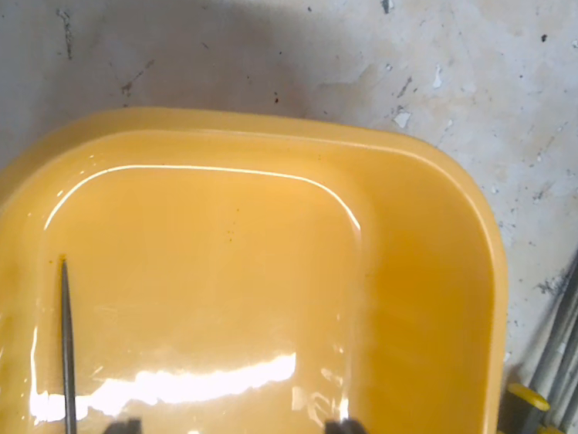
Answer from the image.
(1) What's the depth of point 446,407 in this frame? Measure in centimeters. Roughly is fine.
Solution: approx. 20 centimeters
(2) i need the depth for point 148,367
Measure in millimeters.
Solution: approx. 206 millimeters
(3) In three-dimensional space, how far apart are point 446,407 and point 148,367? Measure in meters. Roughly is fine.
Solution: approx. 0.11 meters
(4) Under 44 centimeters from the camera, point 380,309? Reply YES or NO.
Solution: YES
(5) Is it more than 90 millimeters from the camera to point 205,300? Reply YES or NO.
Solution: YES
